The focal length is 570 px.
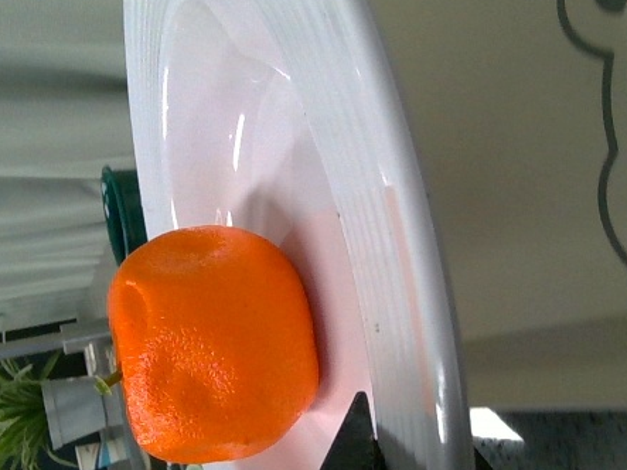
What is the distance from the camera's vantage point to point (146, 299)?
14.1cm

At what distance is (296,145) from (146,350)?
0.212 feet

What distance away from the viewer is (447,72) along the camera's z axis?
6.84 inches

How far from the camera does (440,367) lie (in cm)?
5.9

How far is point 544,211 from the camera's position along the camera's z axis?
0.487 feet

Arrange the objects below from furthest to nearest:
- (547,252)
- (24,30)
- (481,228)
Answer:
(24,30) → (481,228) → (547,252)

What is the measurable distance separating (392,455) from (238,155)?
128 mm

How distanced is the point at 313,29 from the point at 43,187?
67.7 centimetres

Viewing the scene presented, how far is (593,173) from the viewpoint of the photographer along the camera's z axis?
0.440ft

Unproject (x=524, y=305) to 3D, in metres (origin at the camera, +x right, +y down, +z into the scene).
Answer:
(0.060, 0.020, 0.158)

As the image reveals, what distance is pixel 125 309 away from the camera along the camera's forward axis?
144mm

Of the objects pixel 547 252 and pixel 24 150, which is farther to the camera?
pixel 24 150

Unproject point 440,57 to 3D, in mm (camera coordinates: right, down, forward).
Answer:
(39, -54, 175)

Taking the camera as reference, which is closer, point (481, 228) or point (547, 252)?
point (547, 252)

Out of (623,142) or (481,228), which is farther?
(481,228)

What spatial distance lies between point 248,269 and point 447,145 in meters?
0.075

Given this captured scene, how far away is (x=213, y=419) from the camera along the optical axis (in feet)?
0.448

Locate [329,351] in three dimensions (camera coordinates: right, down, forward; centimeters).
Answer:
(0.4, 3.2, 15.3)

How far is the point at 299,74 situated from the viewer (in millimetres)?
76

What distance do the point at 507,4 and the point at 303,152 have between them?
0.066 meters

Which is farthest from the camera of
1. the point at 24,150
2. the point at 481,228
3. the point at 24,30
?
the point at 24,150

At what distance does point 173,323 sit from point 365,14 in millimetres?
98

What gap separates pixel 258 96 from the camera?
0.163 meters
